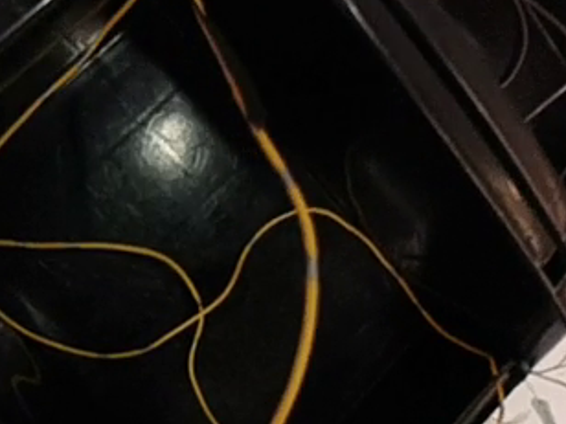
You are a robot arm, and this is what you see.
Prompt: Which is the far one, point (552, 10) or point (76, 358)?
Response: point (552, 10)

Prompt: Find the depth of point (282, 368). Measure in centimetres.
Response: 19.8

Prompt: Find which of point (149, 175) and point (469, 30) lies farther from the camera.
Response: point (469, 30)

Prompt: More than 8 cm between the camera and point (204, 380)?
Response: yes

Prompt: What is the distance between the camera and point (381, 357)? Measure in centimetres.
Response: 21.2

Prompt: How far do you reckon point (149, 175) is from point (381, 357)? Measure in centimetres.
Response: 10.0

